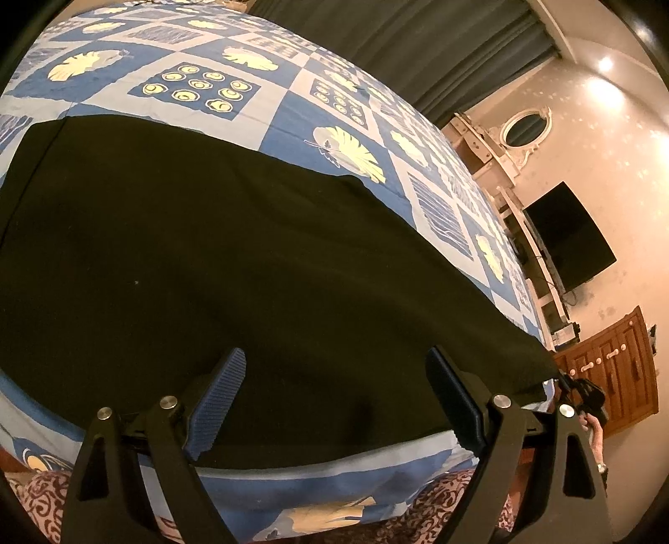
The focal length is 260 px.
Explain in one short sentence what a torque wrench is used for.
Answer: A torque wrench is used to tighten bolts or nuts to a set torque.
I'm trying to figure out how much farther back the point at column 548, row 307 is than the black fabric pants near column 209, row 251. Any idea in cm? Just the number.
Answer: 117.9
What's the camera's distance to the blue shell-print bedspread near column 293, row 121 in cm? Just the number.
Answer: 29.4
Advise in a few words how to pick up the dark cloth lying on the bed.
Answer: Pinch an edge and lift gently
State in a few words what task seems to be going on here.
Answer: Handling or folding a dark garment
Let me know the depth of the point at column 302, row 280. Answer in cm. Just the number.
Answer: 15.7
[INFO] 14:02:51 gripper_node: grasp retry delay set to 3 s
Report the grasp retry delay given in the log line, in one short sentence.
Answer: The grasp retry delay is 3 s.
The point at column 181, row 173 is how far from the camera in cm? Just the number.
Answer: 13.6
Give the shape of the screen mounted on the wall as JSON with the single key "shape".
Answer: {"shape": "rectangular"}
